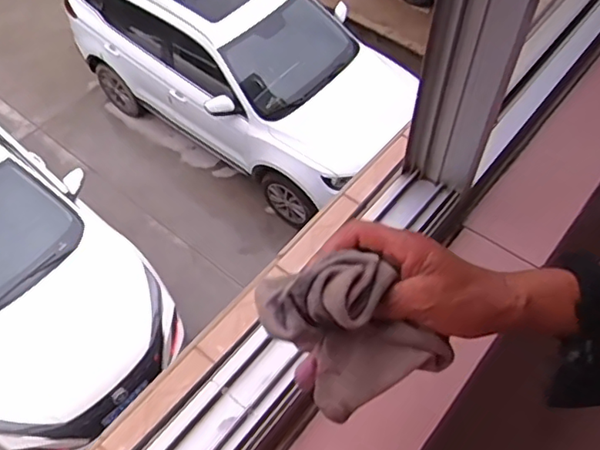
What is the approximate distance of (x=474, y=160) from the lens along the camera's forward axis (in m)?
0.623

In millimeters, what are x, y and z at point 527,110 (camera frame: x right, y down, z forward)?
(407, -204, 1017)

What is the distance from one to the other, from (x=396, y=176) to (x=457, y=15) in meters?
0.210

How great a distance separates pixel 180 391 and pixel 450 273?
1.019 feet

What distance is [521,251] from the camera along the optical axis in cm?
63.9

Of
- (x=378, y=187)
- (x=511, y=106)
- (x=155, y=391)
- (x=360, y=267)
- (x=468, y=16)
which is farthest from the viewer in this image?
(x=511, y=106)

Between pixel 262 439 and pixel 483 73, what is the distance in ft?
1.346

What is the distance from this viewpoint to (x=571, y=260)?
0.388m

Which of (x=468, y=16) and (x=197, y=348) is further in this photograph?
(x=197, y=348)

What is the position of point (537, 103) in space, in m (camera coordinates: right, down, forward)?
(0.417, -0.213, 1.001)

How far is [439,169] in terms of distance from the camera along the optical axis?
64.9 cm

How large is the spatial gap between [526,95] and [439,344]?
763 mm

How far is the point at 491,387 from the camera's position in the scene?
576 mm

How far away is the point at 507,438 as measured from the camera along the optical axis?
578 mm

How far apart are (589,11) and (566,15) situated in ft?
0.109

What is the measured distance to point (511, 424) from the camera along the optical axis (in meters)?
0.576

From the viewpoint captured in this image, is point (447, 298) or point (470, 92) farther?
point (470, 92)

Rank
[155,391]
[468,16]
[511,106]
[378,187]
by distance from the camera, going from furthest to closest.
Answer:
[511,106] → [378,187] → [155,391] → [468,16]

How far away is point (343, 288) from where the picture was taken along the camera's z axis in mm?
345

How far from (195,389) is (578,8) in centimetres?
81.7

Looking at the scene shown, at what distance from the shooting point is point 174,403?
1.788 feet

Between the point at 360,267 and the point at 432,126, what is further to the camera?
the point at 432,126

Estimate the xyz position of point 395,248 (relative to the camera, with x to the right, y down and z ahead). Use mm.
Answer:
(64, 16, 379)
